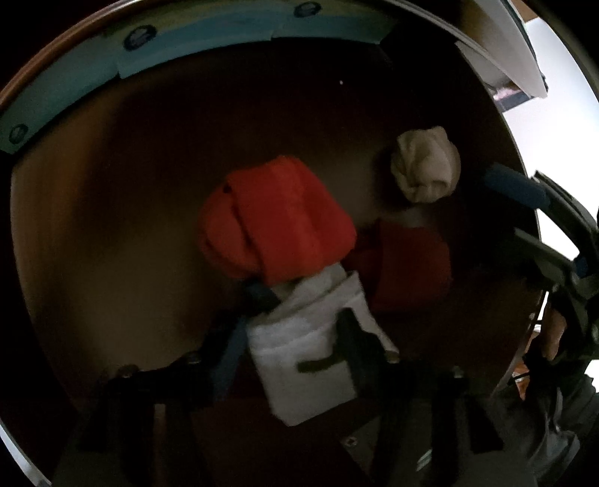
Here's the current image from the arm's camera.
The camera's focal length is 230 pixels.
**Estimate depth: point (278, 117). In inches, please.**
5 inches.

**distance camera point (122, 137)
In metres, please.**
0.10 metres.

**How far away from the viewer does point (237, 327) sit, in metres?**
0.10 metres.

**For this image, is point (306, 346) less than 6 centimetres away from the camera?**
No.

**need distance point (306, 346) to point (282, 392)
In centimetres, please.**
3 centimetres.

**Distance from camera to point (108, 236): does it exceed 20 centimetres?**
No.

